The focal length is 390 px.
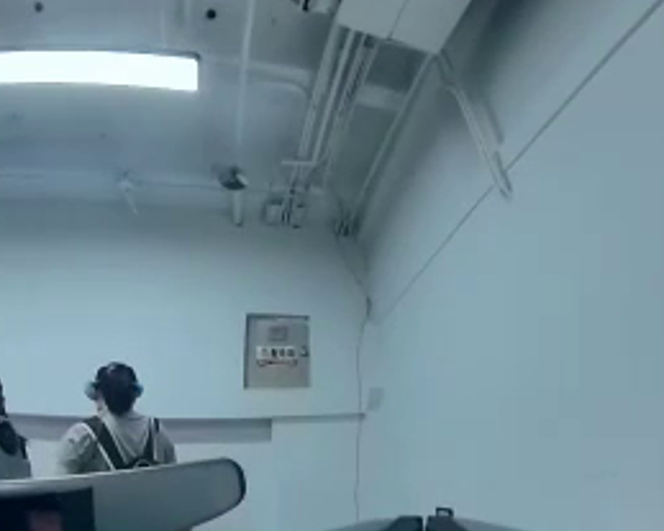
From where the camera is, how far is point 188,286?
9.619ft

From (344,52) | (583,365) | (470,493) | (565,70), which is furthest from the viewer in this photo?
(344,52)

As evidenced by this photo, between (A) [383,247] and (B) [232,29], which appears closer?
(B) [232,29]

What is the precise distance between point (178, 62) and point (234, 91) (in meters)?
0.710

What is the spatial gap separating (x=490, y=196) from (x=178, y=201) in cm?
249.3

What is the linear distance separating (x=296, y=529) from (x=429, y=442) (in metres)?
1.286

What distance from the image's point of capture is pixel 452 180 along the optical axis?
76.41 inches

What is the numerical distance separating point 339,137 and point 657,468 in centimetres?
255.1

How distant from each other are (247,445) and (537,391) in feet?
6.869

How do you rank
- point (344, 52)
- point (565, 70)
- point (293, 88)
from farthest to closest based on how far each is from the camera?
point (293, 88), point (344, 52), point (565, 70)

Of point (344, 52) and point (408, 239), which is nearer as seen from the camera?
point (344, 52)

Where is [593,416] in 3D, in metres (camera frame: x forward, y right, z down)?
(0.875, 0.735, 0.421)

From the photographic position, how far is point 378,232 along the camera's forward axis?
305.8cm

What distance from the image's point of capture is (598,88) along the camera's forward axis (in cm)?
102.0

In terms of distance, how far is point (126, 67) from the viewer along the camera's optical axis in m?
1.827

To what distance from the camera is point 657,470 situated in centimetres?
63.3

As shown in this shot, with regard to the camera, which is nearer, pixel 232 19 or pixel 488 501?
pixel 488 501

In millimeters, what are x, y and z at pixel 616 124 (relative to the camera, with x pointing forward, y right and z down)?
(937, 812, -456)

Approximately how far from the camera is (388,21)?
1.680m

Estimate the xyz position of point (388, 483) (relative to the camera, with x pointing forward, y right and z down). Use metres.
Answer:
(2.276, 0.329, 1.433)

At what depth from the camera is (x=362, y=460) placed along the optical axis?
260.9 centimetres

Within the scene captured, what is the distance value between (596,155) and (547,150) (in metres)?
0.249

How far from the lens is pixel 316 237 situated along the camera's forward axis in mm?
3373
